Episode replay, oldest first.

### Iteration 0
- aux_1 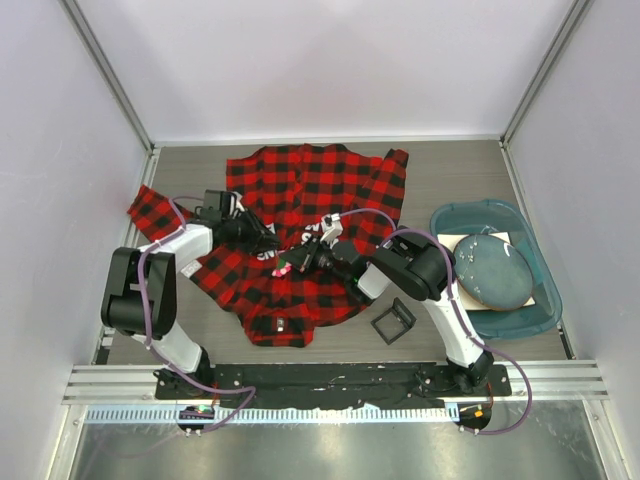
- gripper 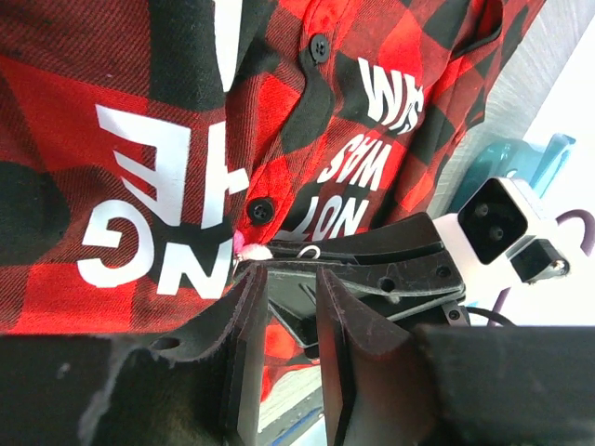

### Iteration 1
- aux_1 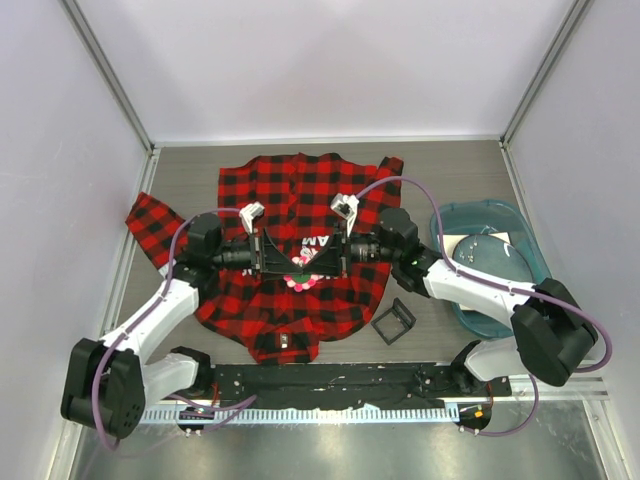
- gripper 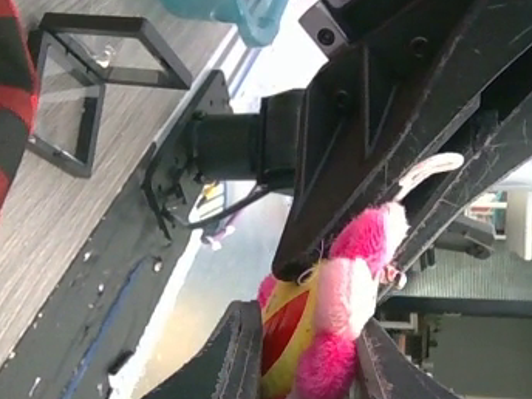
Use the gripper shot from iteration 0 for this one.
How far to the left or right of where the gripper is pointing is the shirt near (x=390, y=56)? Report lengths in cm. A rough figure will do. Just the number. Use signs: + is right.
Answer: 6
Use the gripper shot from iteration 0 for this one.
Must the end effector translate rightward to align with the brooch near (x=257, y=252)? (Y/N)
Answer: N
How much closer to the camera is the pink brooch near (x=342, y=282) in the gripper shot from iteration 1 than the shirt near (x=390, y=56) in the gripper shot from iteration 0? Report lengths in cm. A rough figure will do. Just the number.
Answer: 9
